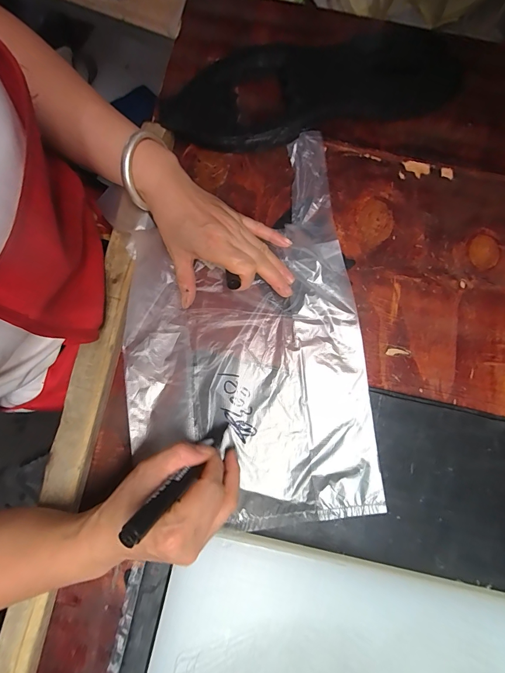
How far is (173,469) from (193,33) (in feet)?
1.592

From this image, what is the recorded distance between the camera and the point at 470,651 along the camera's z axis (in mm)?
279

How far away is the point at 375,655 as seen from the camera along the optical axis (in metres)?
0.280

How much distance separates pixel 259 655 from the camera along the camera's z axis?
277 mm

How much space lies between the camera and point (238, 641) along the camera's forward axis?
0.910 ft

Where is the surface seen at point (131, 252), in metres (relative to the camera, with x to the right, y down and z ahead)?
(-0.122, -0.085, 0.331)

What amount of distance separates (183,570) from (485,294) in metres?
0.406

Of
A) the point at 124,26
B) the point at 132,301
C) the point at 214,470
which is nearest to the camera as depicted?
the point at 214,470

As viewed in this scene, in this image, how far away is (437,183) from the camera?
0.373 metres

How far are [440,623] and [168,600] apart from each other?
0.237 meters

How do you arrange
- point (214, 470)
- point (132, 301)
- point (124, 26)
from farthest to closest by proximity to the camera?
point (124, 26) → point (132, 301) → point (214, 470)

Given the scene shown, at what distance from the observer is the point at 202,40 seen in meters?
0.389

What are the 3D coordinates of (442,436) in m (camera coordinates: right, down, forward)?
(0.188, 0.100, 0.325)

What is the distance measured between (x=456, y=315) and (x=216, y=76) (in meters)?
0.377

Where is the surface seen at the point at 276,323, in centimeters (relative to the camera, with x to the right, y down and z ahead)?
(2.4, -1.3, 33.9)

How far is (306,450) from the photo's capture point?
1.064 ft

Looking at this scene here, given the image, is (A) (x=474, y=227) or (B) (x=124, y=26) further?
(B) (x=124, y=26)

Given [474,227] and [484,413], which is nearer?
[484,413]

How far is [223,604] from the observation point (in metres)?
0.282

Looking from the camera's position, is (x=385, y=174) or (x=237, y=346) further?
(x=385, y=174)

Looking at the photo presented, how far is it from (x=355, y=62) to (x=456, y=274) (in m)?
0.258

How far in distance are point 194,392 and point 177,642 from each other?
20.9 cm

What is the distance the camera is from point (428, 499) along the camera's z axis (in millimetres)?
318
